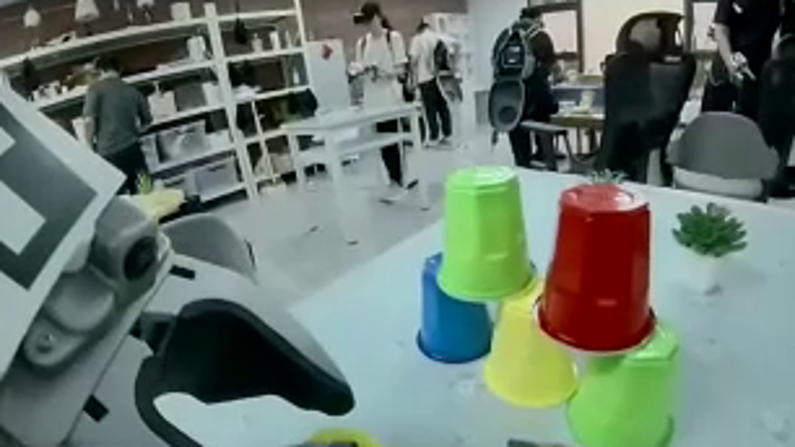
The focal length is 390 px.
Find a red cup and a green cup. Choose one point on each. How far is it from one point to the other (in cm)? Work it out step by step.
Red cup: pixel (596, 300), depth ≈ 19.2 cm
Green cup: pixel (487, 250), depth ≈ 24.7 cm
Offset across the image ≈ 5.5 cm
Depth offset = 24.7 - 19.2 = 5.5 cm
Straight-line distance = sqrt(offset across the image^2 + depth offset^2) = sqrt(5.5^2 + 5.5^2) = 7.8 cm
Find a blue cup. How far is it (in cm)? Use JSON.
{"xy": [450, 323], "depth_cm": 30.6}
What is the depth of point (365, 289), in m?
0.448
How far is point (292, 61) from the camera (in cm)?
410.2
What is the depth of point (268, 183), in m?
4.132
